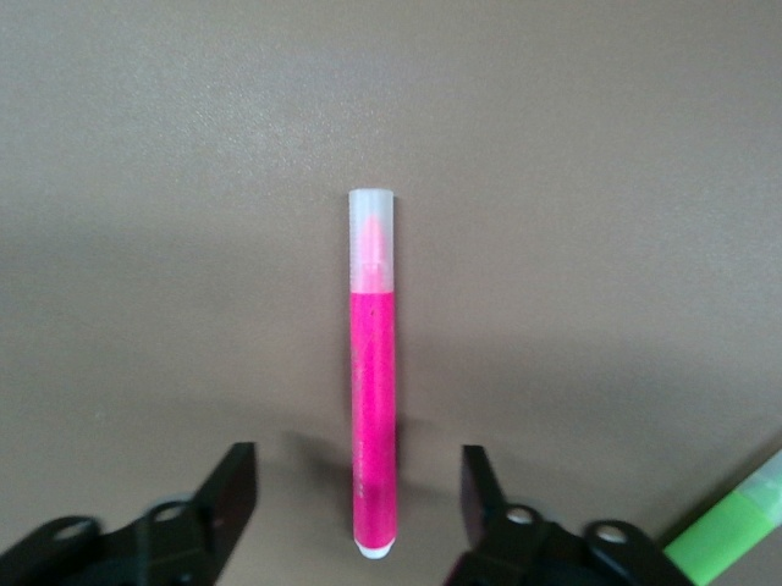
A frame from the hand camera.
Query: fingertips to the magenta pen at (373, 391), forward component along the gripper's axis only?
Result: 0.005 meters
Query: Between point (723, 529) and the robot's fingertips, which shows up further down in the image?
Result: Point (723, 529)
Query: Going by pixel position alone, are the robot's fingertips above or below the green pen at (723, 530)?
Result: Above
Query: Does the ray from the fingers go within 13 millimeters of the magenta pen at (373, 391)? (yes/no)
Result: No
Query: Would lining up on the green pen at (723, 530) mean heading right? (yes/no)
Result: Yes
